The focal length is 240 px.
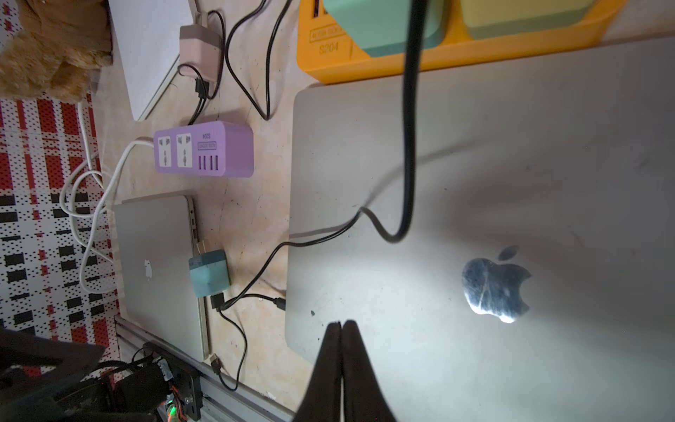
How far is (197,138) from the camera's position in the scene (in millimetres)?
248

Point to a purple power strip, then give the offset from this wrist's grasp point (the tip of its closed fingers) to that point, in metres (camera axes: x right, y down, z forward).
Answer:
(204, 153), offset (-0.138, -0.103, 0.146)

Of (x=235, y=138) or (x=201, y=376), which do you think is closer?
(x=235, y=138)

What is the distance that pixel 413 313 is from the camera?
15.1cm

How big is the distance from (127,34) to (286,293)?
46.1 cm

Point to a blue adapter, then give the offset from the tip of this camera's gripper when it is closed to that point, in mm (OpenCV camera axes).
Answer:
(209, 272), offset (-148, 18, 174)

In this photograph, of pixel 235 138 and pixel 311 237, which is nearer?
pixel 311 237

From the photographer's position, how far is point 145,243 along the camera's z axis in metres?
0.395

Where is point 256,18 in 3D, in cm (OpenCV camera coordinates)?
(-8.1, -17.4, 23.2)

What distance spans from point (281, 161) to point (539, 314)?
0.208 m

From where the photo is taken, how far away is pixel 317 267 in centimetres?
19.2

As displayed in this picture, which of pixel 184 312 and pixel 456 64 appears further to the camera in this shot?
pixel 184 312

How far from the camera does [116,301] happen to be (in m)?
0.595

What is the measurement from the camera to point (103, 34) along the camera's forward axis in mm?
421

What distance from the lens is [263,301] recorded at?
0.255 meters

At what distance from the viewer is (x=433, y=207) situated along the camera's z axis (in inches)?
5.49

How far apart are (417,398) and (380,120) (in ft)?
0.560

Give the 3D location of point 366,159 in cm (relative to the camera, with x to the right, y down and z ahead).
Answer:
(1.8, -3.1, 16.2)

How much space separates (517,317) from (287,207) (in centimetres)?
18.2
